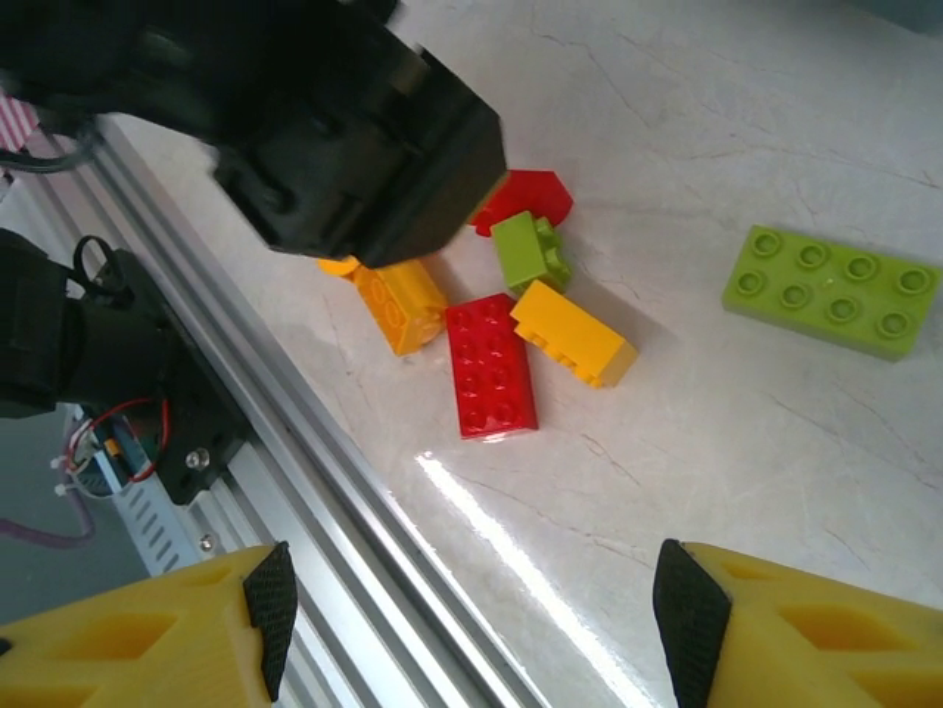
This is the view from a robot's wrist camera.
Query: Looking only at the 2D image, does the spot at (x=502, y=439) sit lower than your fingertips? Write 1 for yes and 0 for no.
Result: 0.
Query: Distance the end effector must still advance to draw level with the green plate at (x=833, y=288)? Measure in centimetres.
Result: 13.1 centimetres in the pointing direction.
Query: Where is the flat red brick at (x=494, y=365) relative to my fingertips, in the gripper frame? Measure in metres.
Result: It's 0.011 metres right, 0.048 metres down and 0.167 metres forward in the gripper's frame.
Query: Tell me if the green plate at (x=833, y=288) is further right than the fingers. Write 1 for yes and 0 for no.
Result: 1
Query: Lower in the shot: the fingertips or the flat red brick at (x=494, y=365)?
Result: The fingertips are lower in the shot.
